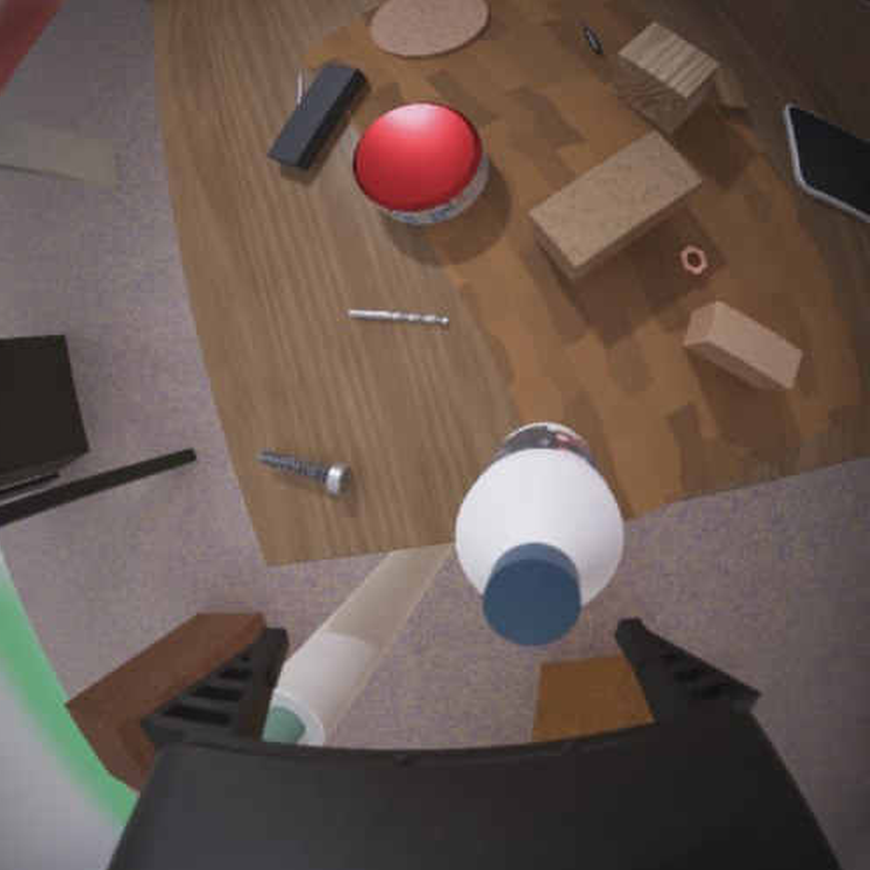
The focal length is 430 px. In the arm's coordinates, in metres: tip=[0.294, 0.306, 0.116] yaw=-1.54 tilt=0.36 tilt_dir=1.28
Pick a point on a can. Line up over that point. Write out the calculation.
Can: pixel (421, 164)
Where the gripper would land: (482, 582)
Gap right in the image: about -0.051 m
Gap up in the image: about 0.211 m
Image right, in the arm's axes = (cos(yaw), sin(yaw)) = (cos(-1.54), sin(-1.54)) = (0.031, -1.000)
Image up, in the arm's axes = (-sin(yaw), cos(yaw)) = (1.000, 0.031)
Move = gap right * image right + gap up * image up = -0.051 * (0.031, -1.000) + 0.211 * (1.000, 0.031) = (0.209, 0.058) m
New position = tip + move = (0.294, 0.306) + (0.209, 0.058) = (0.503, 0.364) m
Length of the move = sqrt(0.209^2 + 0.058^2) = 0.217 m
Already lined up (within 0.02 m)? 0.217 >= 0.02, so no
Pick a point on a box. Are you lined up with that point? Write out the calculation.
Box: pixel (742, 348)
Where the gripper would land: (482, 582)
Gap right in the image: about 0.129 m
Gap up in the image: about 0.101 m
Image right, in the arm's axes = (cos(yaw), sin(yaw)) = (cos(-1.54), sin(-1.54)) = (0.031, -1.000)
Image up, in the arm's axes = (-sin(yaw), cos(yaw)) = (1.000, 0.031)
Move = gap right * image right + gap up * image up = 0.129 * (0.031, -1.000) + 0.101 * (1.000, 0.031) = (0.105, -0.126) m
New position = tip + move = (0.294, 0.306) + (0.105, -0.126) = (0.399, 0.180) m
Length of the move = sqrt(0.105^2 + (-0.126)^2) = 0.164 m
Lined up (within 0.02 m)? 0.164 >= 0.02, so no
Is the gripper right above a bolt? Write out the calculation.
Bolt: pixel (334, 476)
Where the gripper would land: (482, 582)
Gap right in the image: about -0.123 m
Gap up in the image: about 0.006 m
Image right, in the arm's axes = (cos(yaw), sin(yaw)) = (cos(-1.54), sin(-1.54)) = (0.031, -1.000)
Image up, in the arm's axes = (-sin(yaw), cos(yaw)) = (1.000, 0.031)
Move = gap right * image right + gap up * image up = -0.123 * (0.031, -1.000) + 0.006 * (1.000, 0.031) = (0.002, 0.123) m
New position = tip + move = (0.294, 0.306) + (0.002, 0.123) = (0.296, 0.429) m
Length of the move = sqrt(0.002^2 + 0.123^2) = 0.123 m
Lined up (within 0.02 m)? 0.123 >= 0.02, so no
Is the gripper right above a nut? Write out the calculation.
Nut: pixel (697, 256)
Where the gripper would land: (482, 582)
Gap right in the image: about 0.119 m
Gap up in the image: about 0.160 m
Image right, in the arm's axes = (cos(yaw), sin(yaw)) = (cos(-1.54), sin(-1.54)) = (0.031, -1.000)
Image up, in the arm's axes = (-sin(yaw), cos(yaw)) = (1.000, 0.031)
Move = gap right * image right + gap up * image up = 0.119 * (0.031, -1.000) + 0.160 * (1.000, 0.031) = (0.164, -0.114) m
New position = tip + move = (0.294, 0.306) + (0.164, -0.114) = (0.458, 0.192) m
Length of the move = sqrt(0.164^2 + (-0.114)^2) = 0.200 m
Lined up (within 0.02 m)? 0.200 >= 0.02, so no
